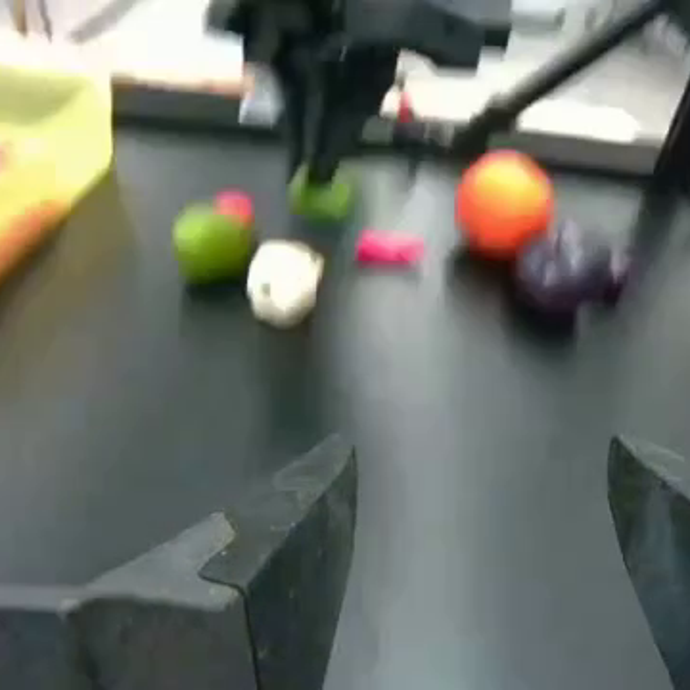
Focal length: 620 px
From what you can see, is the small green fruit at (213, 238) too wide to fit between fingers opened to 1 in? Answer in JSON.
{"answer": true}
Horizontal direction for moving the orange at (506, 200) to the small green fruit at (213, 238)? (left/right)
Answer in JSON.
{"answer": "left"}
